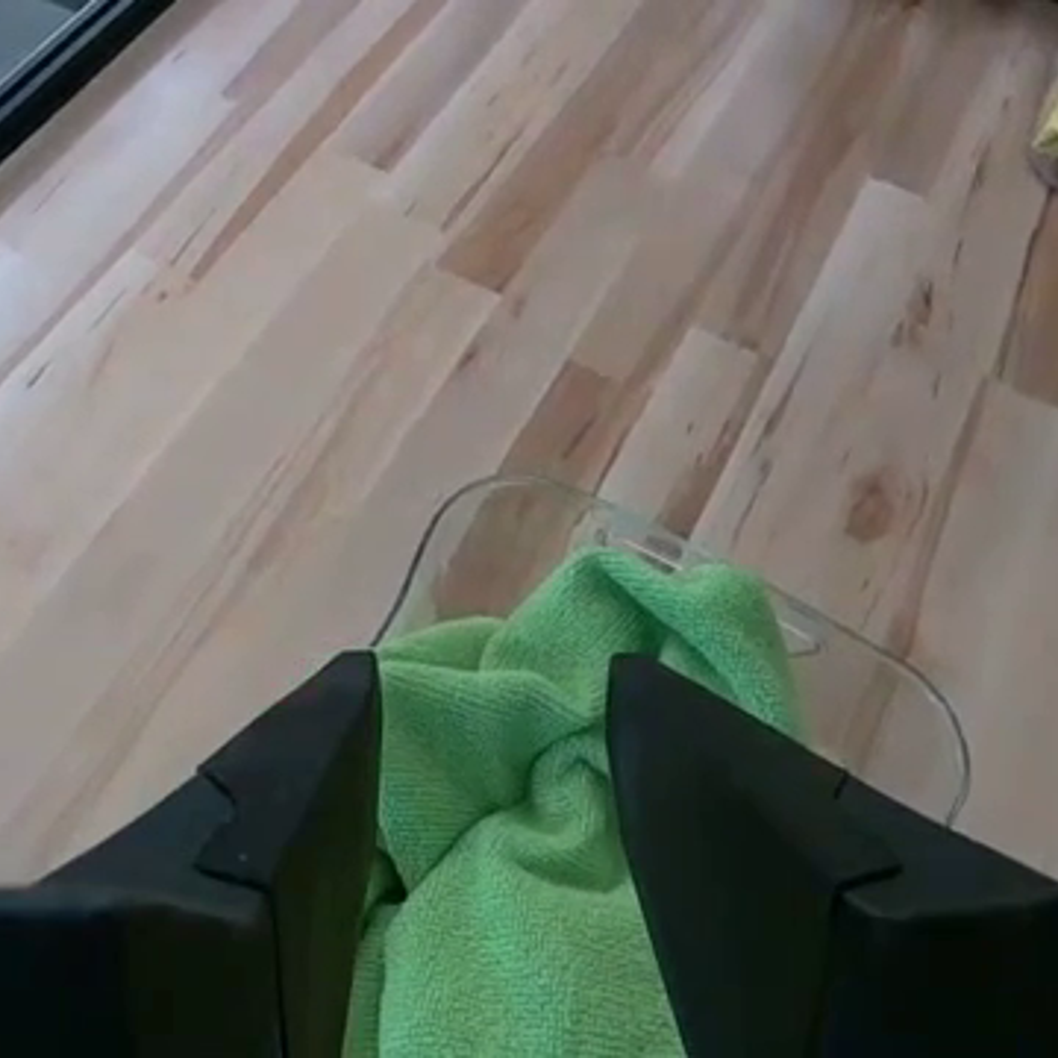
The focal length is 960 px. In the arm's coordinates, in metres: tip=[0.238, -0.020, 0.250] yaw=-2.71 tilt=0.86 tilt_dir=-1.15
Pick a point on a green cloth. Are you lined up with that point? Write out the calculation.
Green cloth: at (506, 968)
Going straight down, the gripper lands at: (448, 912)
Offset right in the image ≈ 0.014 m
Offset up in the image ≈ -0.014 m
Image right, in the arm's axes = (cos(yaw), sin(yaw)) = (cos(-2.71), sin(-2.71)) = (-0.908, -0.418)
Image up, in the arm's axes = (-sin(yaw), cos(yaw)) = (0.418, -0.908)
Move = offset right × image right + offset up × image up = 0.014 × (-0.908, -0.418) + (-0.014) × (0.418, -0.908) = (-0.019, 0.007) m
New position = tip + move = (0.238, -0.020) + (-0.019, 0.007) = (0.219, -0.013) m
Distance to move = √((-0.019)² + 0.007²) = 0.02025 m
Lined up (within 0.02 m)? 0.02025 ≥ 0.02, so no
